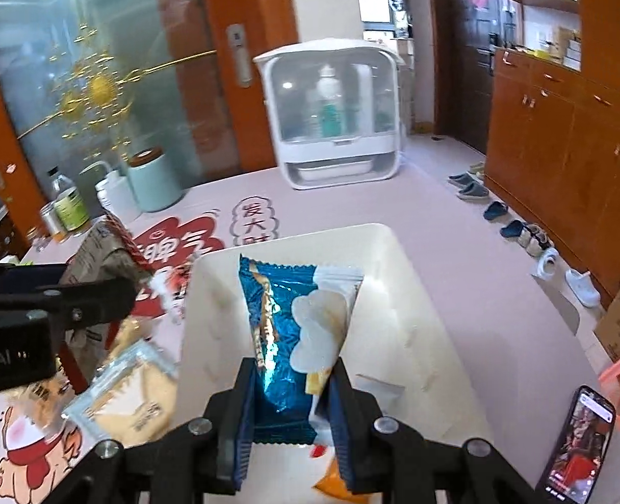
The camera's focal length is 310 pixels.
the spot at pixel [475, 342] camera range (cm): 33
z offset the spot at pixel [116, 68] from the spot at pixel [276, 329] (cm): 44
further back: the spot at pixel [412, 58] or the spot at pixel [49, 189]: spot at pixel [412, 58]
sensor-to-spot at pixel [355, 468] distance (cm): 6
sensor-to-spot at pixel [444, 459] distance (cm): 6
